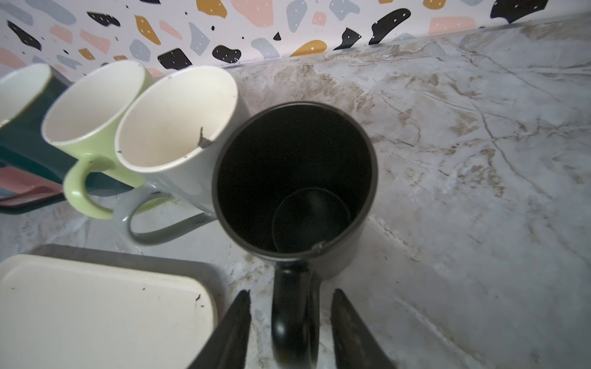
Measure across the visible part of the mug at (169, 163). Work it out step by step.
Physical size ≈ 11.7 cm
Opposite edges: (142, 245), (202, 66)
Apparent size = √((202 − 142)² + (245 − 66)²) = 189 px
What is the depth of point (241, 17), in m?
0.301
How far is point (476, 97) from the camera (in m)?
0.208
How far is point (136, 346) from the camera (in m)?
0.165
